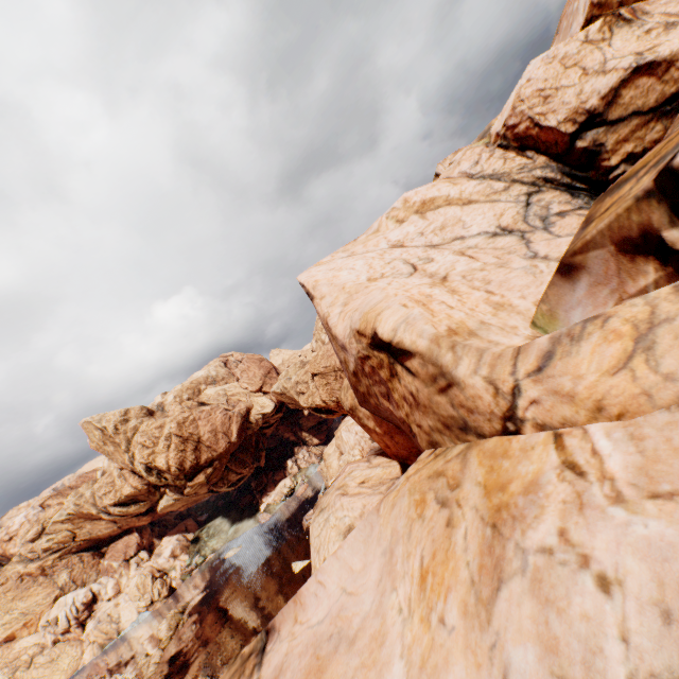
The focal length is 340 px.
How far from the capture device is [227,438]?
253 ft

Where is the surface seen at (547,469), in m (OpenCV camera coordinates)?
(3.37, 2.10, 5.50)

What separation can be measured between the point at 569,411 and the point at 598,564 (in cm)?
248

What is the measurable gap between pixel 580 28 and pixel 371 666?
25.5 meters

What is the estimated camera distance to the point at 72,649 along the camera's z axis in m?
77.6

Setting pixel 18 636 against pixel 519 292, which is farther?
pixel 18 636

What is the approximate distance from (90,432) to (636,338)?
9759cm

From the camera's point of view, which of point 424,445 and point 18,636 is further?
point 18,636

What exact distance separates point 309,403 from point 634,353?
69.7 metres

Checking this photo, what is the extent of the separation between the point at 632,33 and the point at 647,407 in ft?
57.2

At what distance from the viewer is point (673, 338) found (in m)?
5.06

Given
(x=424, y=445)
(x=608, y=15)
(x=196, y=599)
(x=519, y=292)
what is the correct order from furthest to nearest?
(x=196, y=599) > (x=608, y=15) > (x=519, y=292) > (x=424, y=445)

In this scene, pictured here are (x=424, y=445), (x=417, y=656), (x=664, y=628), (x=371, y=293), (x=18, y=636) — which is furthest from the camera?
(x=18, y=636)

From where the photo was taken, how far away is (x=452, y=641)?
4867mm

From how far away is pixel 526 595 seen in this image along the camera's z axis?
173 inches

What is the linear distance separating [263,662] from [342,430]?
200 ft

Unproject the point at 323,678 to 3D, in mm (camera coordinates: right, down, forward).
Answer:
(-285, 5866, 5875)

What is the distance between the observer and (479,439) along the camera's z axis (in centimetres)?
766

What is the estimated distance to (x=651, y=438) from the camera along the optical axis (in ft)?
15.2

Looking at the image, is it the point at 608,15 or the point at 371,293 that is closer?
the point at 371,293

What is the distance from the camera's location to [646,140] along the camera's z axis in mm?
13352

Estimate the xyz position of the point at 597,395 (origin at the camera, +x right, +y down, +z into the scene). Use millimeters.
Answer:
(4152, 895, 5457)

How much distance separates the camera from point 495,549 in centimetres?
514
